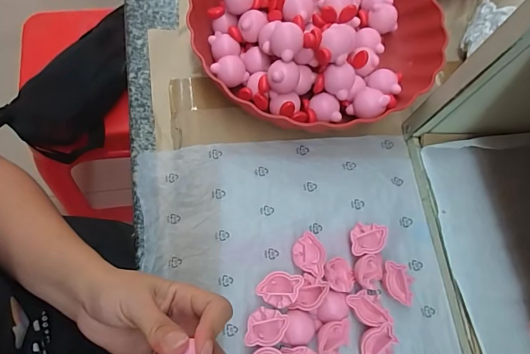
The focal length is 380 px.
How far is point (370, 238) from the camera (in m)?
0.320
